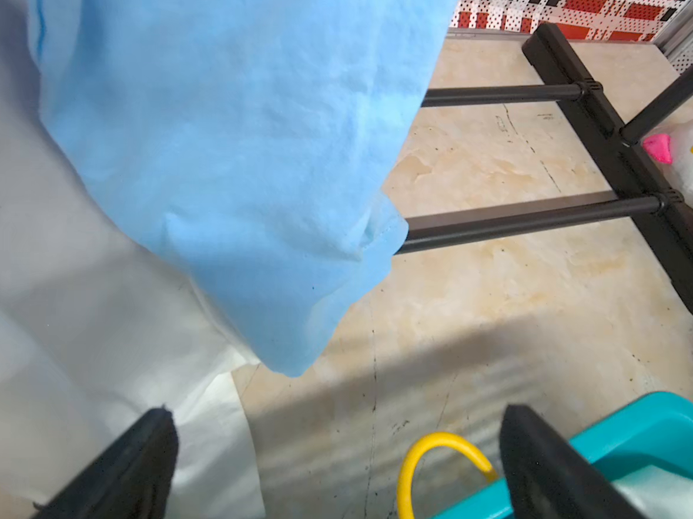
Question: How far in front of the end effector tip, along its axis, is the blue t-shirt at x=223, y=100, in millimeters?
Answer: 66

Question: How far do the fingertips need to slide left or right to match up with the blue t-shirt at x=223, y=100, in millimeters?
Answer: left: 36

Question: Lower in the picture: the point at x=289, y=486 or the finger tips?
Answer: the point at x=289, y=486

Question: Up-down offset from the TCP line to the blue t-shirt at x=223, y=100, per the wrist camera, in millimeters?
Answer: up: 58

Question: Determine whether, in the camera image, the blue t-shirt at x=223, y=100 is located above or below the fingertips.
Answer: above

